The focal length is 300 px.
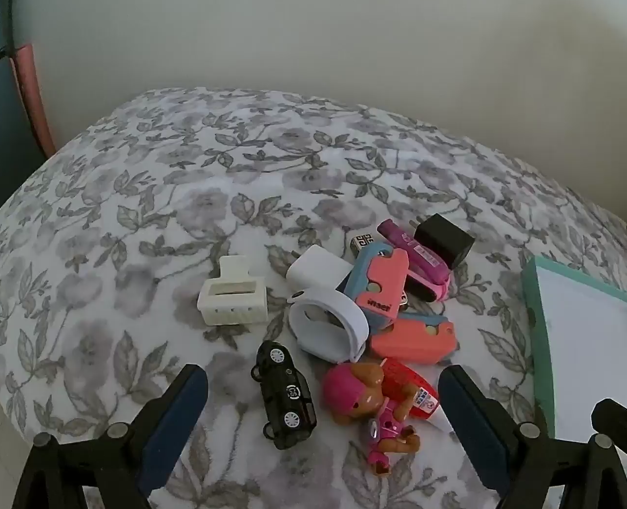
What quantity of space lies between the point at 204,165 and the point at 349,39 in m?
0.386

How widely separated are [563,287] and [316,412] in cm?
32.7

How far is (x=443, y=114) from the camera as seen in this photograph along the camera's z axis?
0.513 meters

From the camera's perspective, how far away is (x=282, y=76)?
569mm

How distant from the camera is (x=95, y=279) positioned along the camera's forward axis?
0.252m

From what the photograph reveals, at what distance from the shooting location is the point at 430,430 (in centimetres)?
18.2

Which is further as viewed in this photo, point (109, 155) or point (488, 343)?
point (109, 155)

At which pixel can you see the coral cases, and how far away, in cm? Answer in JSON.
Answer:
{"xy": [413, 343], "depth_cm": 20.9}

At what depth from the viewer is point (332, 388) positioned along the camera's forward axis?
6.90 inches

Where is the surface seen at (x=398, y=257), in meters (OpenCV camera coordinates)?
(0.070, 0.002, 0.240)

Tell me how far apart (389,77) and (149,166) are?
46.0cm

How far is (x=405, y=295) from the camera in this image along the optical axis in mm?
244

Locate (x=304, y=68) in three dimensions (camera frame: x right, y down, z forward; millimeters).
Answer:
(-20, -395, 545)

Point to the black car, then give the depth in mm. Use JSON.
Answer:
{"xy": [284, 397], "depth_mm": 170}

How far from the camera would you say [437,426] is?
184 millimetres

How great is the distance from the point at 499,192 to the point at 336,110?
32.1cm

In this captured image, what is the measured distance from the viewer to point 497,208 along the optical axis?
357 millimetres

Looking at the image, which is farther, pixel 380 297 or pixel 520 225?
pixel 520 225

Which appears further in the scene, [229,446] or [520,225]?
[520,225]
